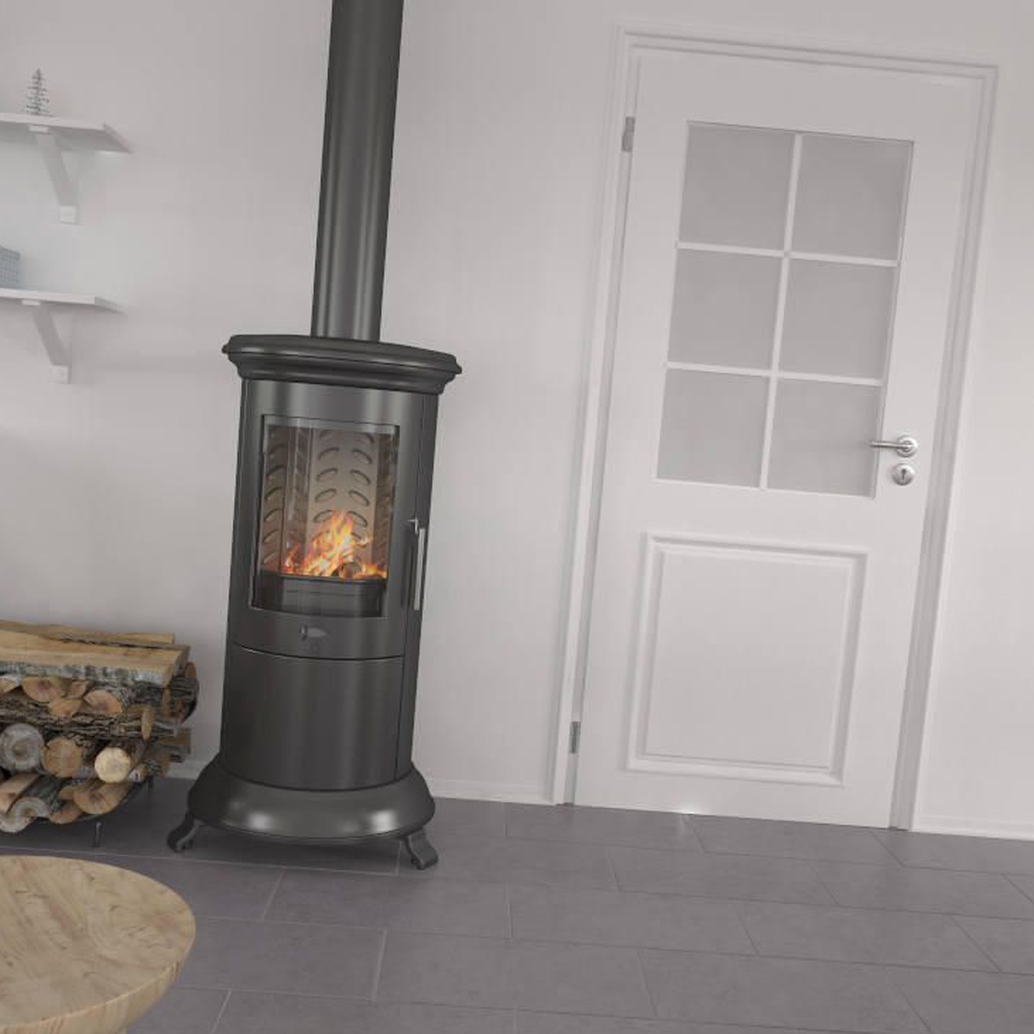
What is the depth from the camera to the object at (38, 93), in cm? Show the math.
Opposite edges: (36, 70), (45, 116)
True size parallel to the image plane ≈ 11.7 cm
Apparent size = √((45 − 36)² + (116 − 70)²) = 47 px
Focal length ≈ 1250 px
Depth = focal length × true size / apparent size = 1250 × 11.7 / 47 = 311.2 cm
